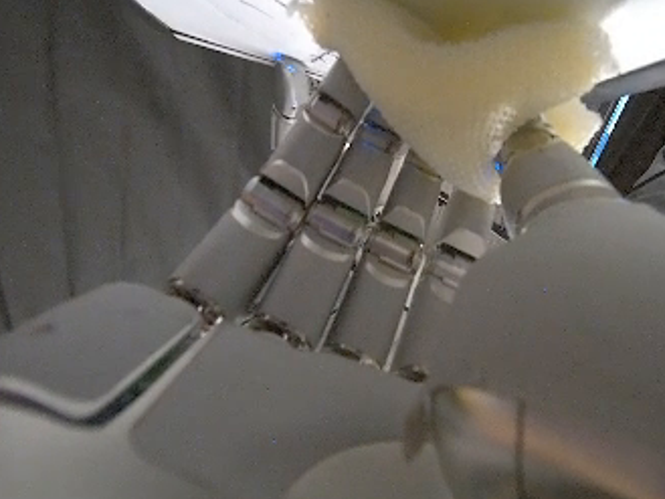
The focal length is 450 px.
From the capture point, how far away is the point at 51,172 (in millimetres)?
652

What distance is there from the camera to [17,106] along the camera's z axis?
59.2 cm

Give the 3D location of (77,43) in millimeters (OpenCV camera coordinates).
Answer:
(-310, -237, 596)

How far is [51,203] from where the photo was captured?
0.672 m

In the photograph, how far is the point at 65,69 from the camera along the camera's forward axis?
23.76 inches

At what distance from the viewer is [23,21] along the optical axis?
1.823 feet

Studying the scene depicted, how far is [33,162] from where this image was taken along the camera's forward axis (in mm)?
633

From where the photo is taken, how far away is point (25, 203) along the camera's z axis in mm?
653

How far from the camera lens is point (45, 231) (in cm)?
68.5

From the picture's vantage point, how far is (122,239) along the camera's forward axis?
76.3 centimetres
